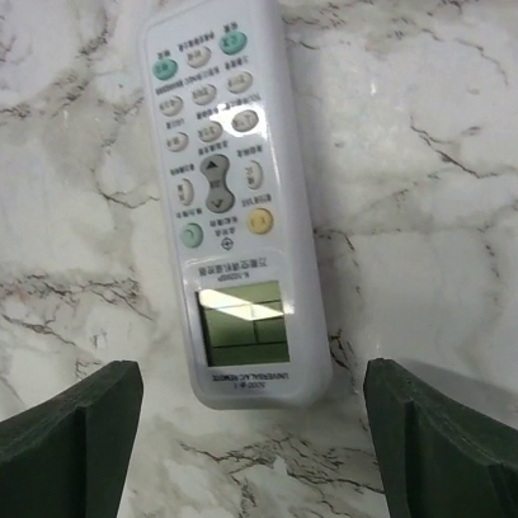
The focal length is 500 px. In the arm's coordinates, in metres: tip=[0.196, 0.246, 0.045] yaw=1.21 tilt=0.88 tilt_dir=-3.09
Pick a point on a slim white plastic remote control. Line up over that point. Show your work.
Slim white plastic remote control: pixel (213, 53)
Where the gripper would land: (263, 368)
Error right in the image ~ -0.014 m
Error up in the image ~ 0.095 m
Image right, in the arm's axes = (cos(yaw), sin(yaw)) = (cos(1.21), sin(1.21)) = (0.353, 0.936)
Image up, in the arm's axes = (-sin(yaw), cos(yaw)) = (-0.936, 0.353)
Move = error right * image right + error up * image up = -0.014 * (0.353, 0.936) + 0.095 * (-0.936, 0.353) = (-0.094, 0.020) m
Target = tip + move = (0.196, 0.246) + (-0.094, 0.020) = (0.102, 0.266) m
Length of the move = sqrt((-0.094)**2 + 0.020**2) = 0.096 m
Lined up to begin with (within 0.02 m)? 0.096 >= 0.02, so no
